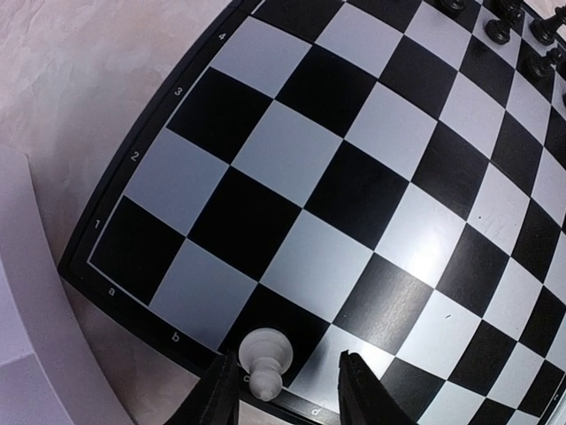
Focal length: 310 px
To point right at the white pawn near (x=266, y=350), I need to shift 7 mm left and 2 mm up.
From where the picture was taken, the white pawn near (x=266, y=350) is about 99 mm away.
